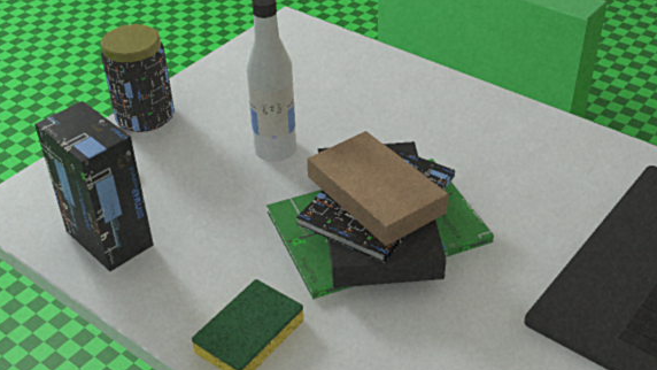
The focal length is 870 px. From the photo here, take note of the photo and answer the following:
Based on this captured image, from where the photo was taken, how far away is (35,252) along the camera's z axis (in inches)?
42.10

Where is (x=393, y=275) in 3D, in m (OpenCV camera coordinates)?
(0.074, 0.102, 0.990)

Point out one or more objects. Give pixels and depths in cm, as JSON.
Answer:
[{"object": "box", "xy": [377, 187], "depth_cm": 101.3}, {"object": "jar", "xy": [137, 77], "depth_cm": 118.6}, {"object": "sponge", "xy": [247, 330], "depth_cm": 93.5}]

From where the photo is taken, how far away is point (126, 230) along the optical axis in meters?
1.027

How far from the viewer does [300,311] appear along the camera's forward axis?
0.959 m

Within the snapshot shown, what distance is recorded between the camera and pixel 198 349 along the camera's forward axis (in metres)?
0.932

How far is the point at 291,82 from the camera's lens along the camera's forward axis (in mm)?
1133

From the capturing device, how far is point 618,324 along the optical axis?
948mm

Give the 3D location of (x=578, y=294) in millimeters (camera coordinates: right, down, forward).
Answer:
(280, 123, 982)

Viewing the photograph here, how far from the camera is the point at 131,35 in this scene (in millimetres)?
1201

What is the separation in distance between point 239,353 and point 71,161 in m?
0.279

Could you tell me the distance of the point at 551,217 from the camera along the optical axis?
1096mm

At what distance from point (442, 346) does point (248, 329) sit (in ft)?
0.691
